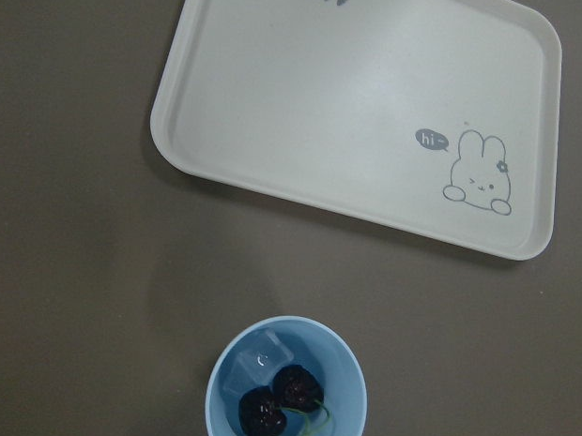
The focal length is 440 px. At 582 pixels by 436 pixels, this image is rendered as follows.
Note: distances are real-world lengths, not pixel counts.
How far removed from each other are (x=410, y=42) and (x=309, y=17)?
8.5 centimetres

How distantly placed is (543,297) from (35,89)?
0.391 m

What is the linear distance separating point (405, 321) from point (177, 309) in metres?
0.156

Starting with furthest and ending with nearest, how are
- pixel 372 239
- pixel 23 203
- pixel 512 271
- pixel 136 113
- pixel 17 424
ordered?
pixel 512 271
pixel 372 239
pixel 136 113
pixel 23 203
pixel 17 424

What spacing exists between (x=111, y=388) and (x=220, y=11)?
267mm

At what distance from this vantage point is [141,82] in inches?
11.74

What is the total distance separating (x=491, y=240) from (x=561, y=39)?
0.685 ft

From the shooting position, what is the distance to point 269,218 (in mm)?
300

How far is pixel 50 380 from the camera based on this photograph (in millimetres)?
252

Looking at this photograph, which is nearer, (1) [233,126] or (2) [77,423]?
(2) [77,423]

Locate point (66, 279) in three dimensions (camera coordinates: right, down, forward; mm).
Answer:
(-136, 38, 264)

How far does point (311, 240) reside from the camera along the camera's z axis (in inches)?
11.94

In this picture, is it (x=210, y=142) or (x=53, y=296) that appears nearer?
(x=53, y=296)

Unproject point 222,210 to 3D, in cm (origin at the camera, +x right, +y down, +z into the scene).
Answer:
(-4.6, -0.5, 29.4)

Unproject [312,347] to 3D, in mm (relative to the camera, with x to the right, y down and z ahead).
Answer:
(12, 74, 251)

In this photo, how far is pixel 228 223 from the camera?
29.2 centimetres

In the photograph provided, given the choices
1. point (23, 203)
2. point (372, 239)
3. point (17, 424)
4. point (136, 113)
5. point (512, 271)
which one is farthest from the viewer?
point (512, 271)

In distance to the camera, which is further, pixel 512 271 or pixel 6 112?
pixel 512 271

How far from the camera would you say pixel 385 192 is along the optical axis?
32.2cm

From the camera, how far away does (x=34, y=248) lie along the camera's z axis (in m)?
0.263

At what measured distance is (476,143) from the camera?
1.144 ft

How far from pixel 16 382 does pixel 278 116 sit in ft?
0.764

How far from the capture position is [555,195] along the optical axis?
0.357 m
